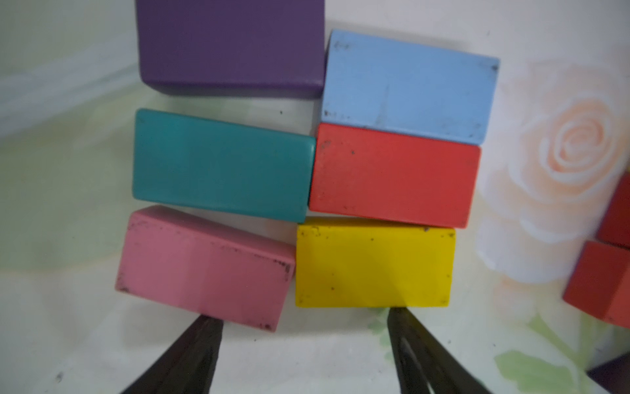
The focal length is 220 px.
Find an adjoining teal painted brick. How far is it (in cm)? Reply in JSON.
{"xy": [204, 163], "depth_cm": 7.4}
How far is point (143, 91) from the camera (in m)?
0.085
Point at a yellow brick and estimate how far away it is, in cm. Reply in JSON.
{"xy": [364, 263], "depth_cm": 8.3}
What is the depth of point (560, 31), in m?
0.092
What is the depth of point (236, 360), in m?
0.099
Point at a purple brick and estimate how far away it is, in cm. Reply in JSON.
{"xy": [217, 47], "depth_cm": 7.1}
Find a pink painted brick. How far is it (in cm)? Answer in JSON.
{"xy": [208, 268], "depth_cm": 7.9}
